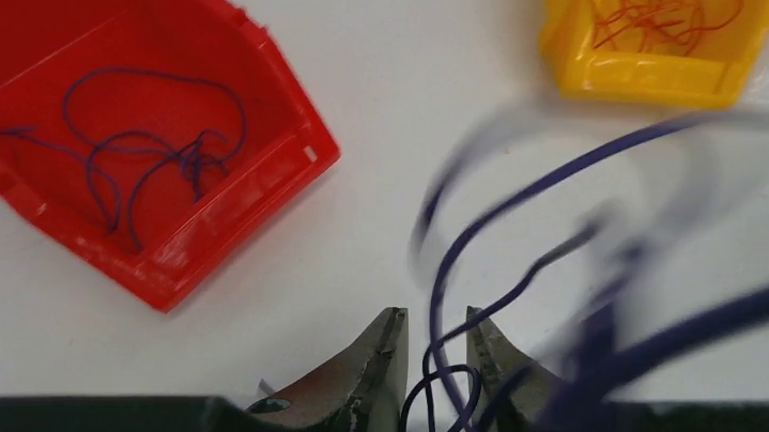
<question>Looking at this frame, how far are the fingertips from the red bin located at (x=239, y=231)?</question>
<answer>12.5 cm.</answer>
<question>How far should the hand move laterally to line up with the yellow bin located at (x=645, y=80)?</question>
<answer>Right by 12.7 cm.</answer>
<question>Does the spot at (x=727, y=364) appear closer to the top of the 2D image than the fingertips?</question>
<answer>No.</answer>
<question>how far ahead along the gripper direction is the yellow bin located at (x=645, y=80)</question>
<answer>18.8 cm.</answer>
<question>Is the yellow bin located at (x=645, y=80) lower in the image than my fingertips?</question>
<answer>No.</answer>
